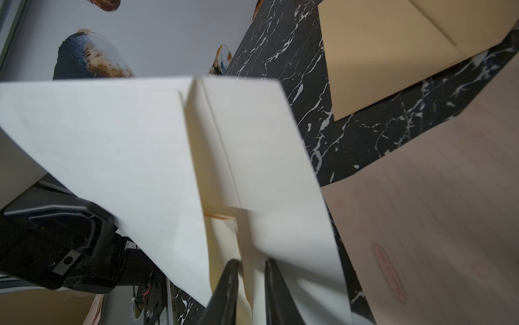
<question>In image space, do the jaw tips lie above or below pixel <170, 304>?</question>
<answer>above</answer>
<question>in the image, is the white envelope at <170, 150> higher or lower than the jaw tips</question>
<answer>higher</answer>
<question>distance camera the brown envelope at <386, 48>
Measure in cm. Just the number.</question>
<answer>17.7</answer>
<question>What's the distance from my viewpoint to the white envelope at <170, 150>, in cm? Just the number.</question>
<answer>6.5</answer>
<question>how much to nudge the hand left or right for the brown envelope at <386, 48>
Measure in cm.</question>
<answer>13.0 to the right</answer>
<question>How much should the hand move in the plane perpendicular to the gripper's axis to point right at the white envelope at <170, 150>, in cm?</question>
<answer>3.0 to the left / 6.3 up</answer>
